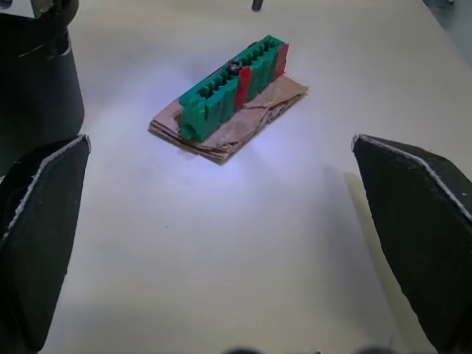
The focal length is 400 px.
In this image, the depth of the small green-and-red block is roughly 5 inches.
